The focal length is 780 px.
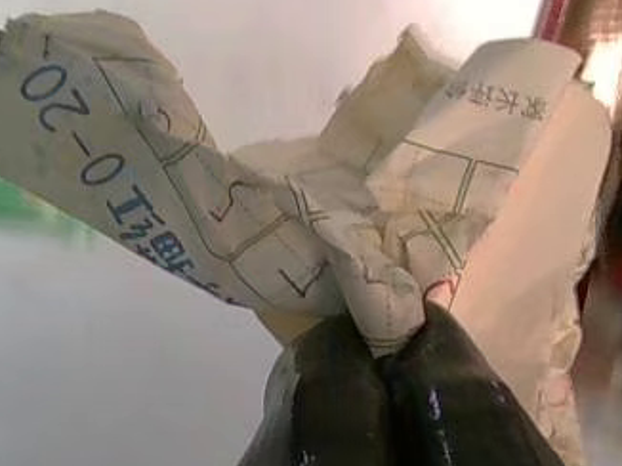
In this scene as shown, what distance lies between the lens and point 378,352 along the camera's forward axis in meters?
0.08

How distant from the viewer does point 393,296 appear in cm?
9.6

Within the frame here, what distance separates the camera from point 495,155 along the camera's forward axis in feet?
0.42

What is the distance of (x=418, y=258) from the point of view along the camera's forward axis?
102 mm

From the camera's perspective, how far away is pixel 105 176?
8.4 cm

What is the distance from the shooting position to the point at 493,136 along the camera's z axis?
0.13m

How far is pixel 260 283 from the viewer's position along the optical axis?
0.08 meters

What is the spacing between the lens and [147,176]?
84 millimetres
